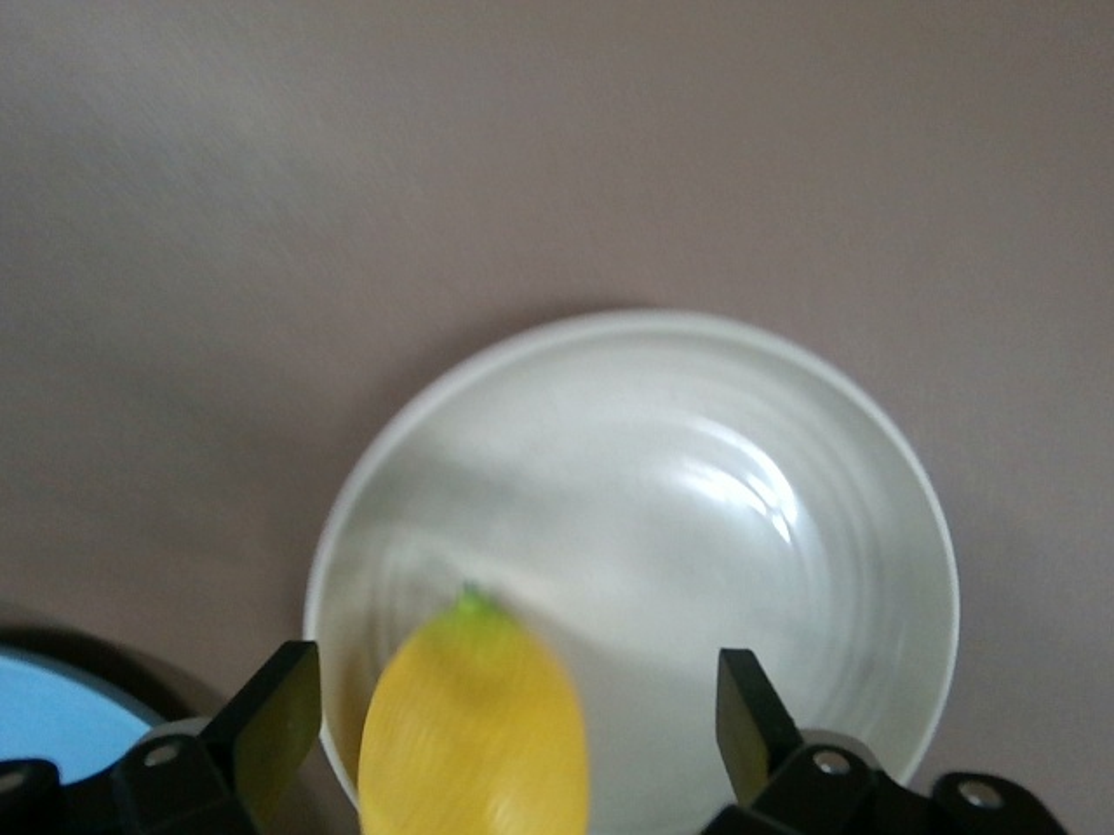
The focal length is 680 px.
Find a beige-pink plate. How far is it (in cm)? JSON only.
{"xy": [697, 487], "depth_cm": 21.3}
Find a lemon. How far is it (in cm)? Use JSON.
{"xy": [476, 729], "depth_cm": 17.0}
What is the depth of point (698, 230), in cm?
20.9
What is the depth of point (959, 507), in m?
0.23
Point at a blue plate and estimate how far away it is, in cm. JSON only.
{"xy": [54, 714], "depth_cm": 20.6}
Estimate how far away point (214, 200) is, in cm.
19.7
